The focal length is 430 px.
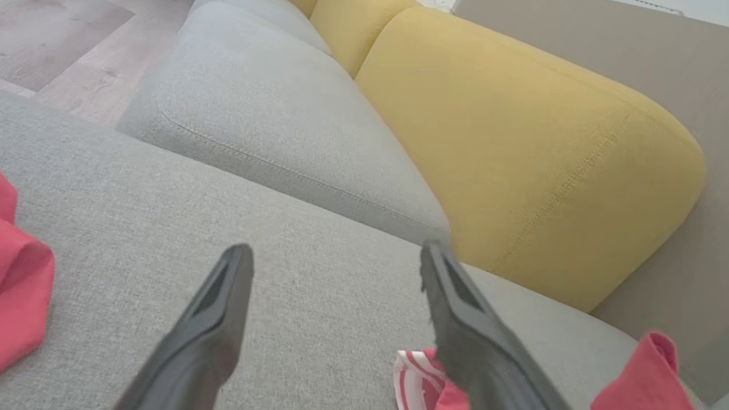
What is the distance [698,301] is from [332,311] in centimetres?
75.1

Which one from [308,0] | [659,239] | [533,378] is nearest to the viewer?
[533,378]

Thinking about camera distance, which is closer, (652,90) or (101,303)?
(101,303)

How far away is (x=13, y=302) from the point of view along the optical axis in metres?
0.18

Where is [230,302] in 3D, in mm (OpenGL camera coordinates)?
(-27, -20, -86)

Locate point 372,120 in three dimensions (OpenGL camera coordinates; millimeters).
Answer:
(18, 197, -1008)

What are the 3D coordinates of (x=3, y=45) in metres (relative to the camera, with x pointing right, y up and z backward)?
(-1.023, 0.457, -1.126)

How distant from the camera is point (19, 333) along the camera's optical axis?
0.17 metres

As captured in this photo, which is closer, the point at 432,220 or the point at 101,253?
the point at 101,253

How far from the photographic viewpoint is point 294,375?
0.24 metres

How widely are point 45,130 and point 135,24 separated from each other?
6.186 feet

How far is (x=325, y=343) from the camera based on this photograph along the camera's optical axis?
0.28m

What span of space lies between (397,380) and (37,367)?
0.20 m

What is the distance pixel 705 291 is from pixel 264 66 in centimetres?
91.0

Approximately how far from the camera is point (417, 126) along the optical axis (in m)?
1.11

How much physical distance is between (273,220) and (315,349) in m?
0.15

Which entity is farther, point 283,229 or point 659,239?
point 659,239

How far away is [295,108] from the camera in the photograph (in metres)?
0.74

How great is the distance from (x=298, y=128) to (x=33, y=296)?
1.719 feet

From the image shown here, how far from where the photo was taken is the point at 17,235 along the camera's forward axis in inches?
7.10

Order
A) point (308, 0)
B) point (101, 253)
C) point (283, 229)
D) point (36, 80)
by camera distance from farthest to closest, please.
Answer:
point (308, 0) > point (36, 80) > point (283, 229) > point (101, 253)

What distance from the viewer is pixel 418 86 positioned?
118.2cm

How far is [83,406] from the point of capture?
17.1 centimetres
